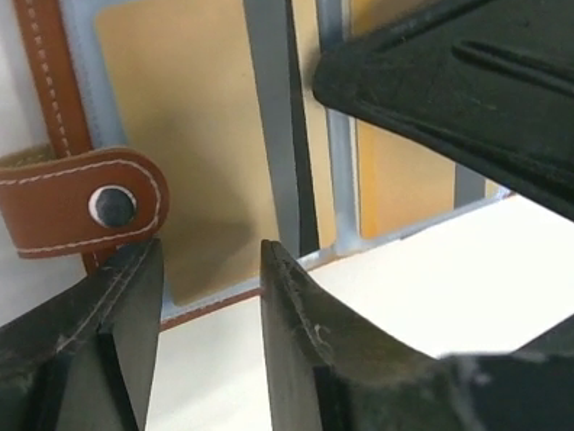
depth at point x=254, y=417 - 20 cm.
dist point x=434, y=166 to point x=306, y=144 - 5 cm.
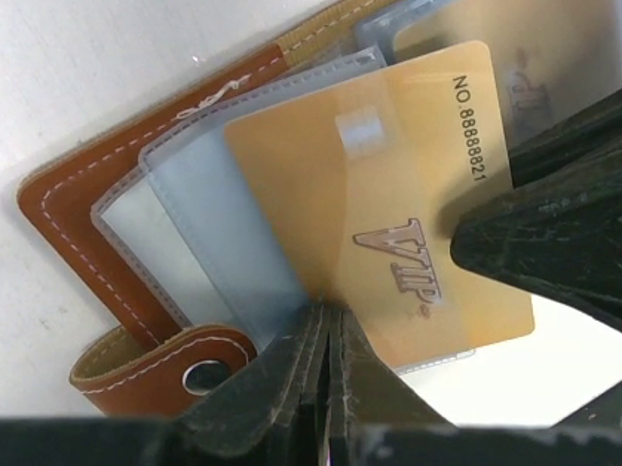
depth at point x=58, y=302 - 13 cm.
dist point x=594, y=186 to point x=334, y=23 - 6 cm.
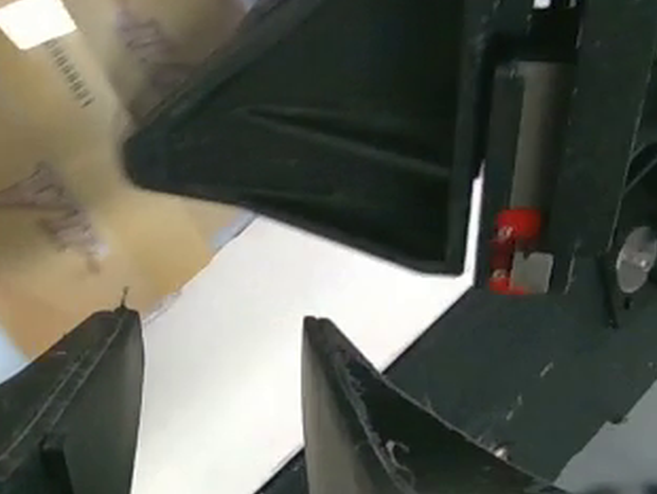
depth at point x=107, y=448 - 12 cm.
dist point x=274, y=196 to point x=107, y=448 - 8 cm.
